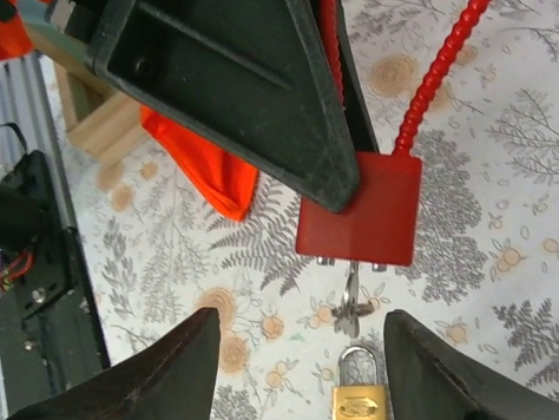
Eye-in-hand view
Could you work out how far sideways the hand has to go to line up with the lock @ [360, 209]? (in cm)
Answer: Should be 1.6 centimetres to the right.
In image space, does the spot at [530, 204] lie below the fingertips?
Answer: No.
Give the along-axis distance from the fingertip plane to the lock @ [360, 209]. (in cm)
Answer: Approximately 1.8 centimetres.
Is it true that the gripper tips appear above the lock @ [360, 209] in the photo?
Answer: No.
